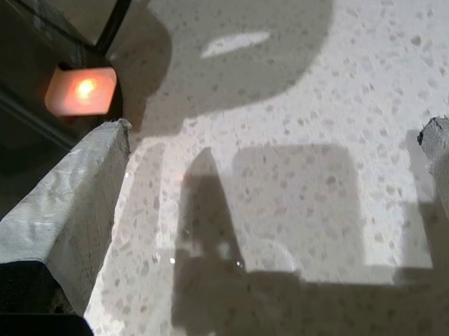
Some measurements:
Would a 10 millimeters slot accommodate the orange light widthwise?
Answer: no
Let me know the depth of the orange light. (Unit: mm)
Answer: approx. 142 millimeters
